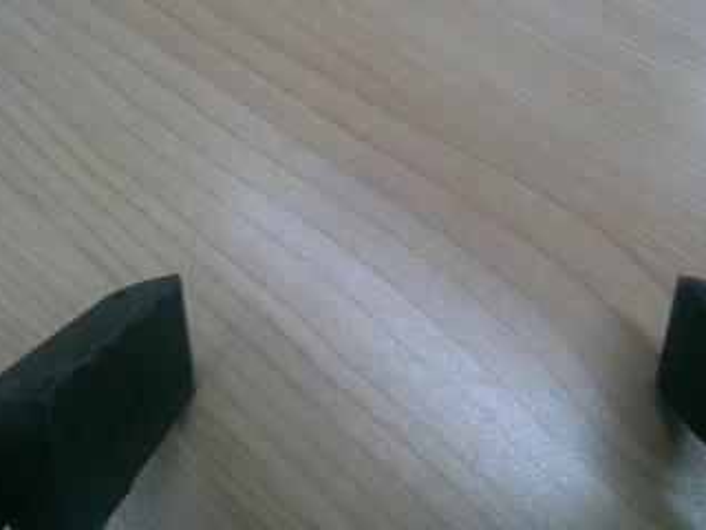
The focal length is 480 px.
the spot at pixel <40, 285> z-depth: 0.110 m
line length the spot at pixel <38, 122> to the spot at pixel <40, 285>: 0.050 m
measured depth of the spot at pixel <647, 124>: 0.122 m
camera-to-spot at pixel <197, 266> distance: 0.110 m
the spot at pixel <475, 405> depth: 0.093 m
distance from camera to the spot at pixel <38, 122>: 0.132 m
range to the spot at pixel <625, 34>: 0.137 m
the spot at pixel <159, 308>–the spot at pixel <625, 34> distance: 0.147 m
